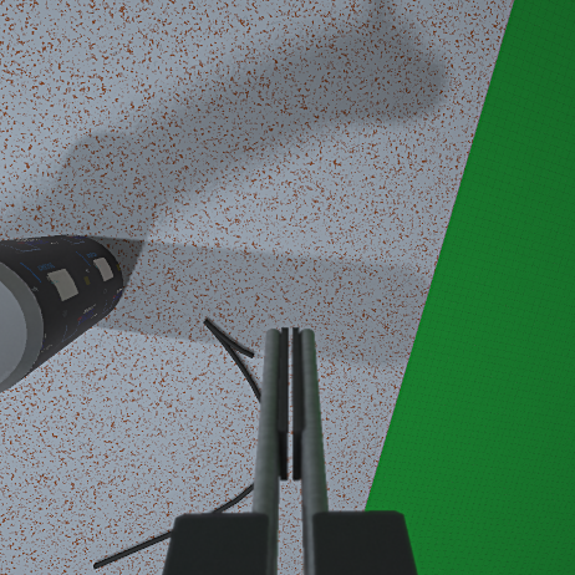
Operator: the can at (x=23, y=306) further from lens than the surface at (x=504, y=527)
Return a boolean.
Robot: false
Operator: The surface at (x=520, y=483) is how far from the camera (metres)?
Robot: 1.18 metres
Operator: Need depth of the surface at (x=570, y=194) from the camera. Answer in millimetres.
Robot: 1013 millimetres
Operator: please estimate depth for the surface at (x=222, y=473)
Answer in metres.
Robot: 0.31 metres
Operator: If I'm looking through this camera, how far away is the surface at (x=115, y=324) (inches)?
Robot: 11 inches
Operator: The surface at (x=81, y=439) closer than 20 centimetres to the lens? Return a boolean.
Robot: false
